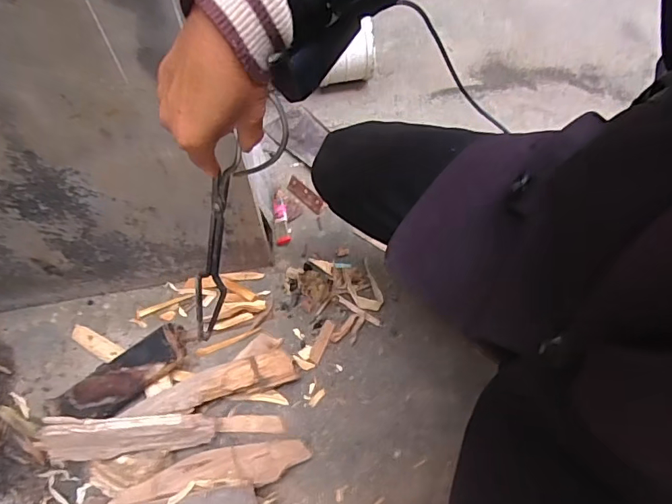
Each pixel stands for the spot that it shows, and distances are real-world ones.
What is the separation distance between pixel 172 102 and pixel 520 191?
28.7 centimetres

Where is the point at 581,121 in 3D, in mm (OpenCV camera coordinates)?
(208, -111, 432)

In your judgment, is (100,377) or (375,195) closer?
(375,195)

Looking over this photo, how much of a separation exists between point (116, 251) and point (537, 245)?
486 millimetres

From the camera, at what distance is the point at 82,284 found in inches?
25.55

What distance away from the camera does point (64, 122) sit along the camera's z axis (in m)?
0.407

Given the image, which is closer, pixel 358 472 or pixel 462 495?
pixel 462 495

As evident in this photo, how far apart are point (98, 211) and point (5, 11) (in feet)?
0.788

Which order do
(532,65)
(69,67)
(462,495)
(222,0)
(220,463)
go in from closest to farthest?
(222,0) → (462,495) → (69,67) → (220,463) → (532,65)

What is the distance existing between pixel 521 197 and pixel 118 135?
0.361 m

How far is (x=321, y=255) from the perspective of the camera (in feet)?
2.365

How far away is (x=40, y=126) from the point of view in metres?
0.406

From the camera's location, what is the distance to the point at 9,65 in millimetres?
351

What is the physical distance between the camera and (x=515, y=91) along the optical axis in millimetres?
914

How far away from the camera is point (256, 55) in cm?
27.1

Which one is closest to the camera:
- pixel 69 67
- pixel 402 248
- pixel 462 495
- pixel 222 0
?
pixel 222 0

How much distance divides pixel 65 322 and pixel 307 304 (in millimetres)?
348

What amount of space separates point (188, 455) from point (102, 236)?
288mm

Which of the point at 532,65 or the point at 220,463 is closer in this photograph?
the point at 220,463

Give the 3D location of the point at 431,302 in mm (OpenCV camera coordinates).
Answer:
(85, 45, 445)

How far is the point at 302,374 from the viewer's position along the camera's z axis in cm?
64.2

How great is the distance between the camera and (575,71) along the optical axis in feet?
3.032

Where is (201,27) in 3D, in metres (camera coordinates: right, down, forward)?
(-0.073, -0.123, 0.260)
